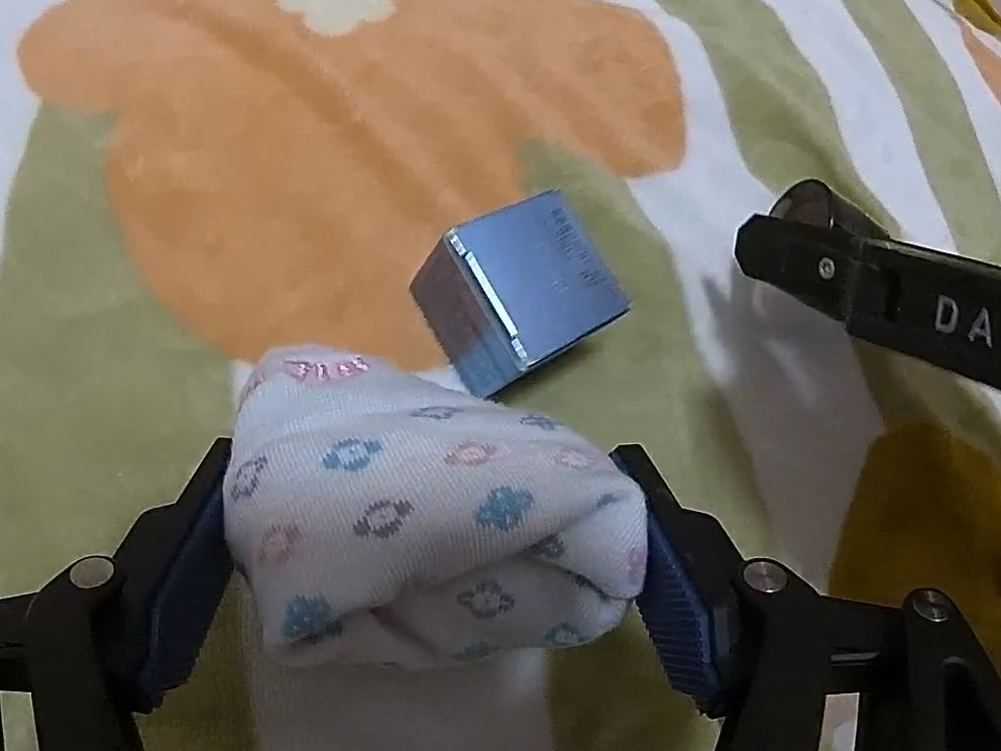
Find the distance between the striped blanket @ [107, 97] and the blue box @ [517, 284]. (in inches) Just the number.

6.0

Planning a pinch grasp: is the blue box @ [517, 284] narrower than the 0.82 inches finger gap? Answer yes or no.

No.

